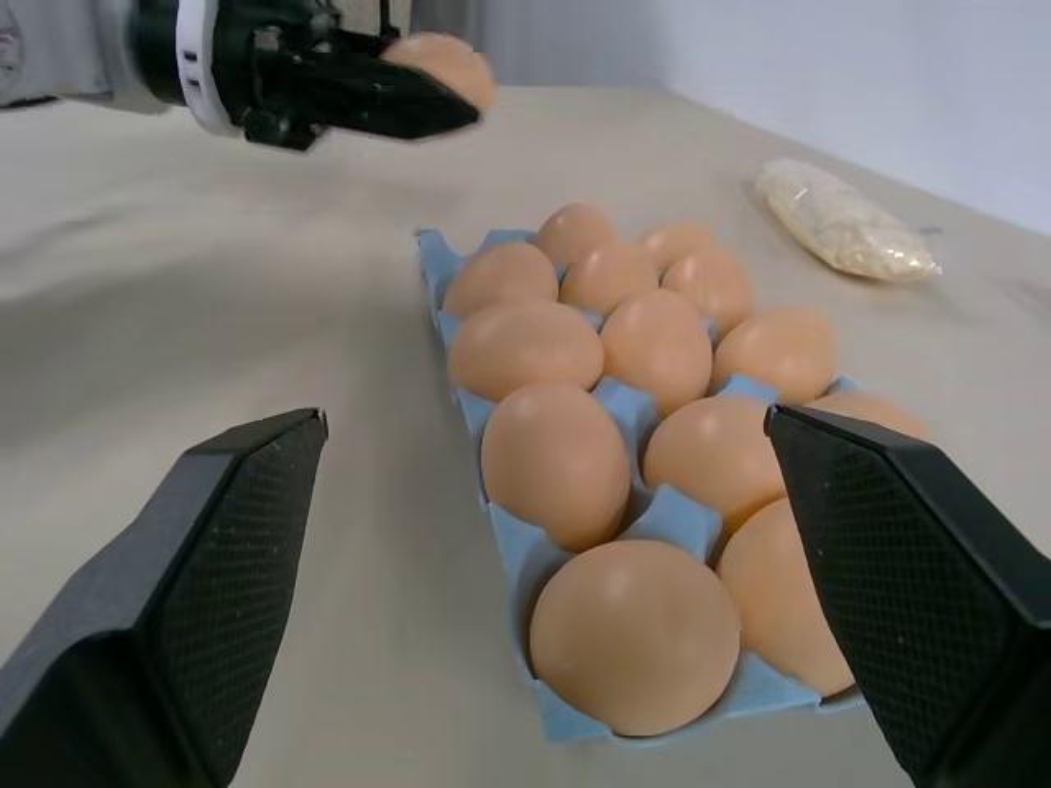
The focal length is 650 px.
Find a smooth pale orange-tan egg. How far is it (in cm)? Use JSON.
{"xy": [636, 627], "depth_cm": 13.6}
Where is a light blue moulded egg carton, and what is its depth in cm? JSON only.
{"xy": [665, 516], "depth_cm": 16.7}
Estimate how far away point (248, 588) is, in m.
0.07
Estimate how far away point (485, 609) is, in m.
0.17
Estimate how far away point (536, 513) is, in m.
0.17
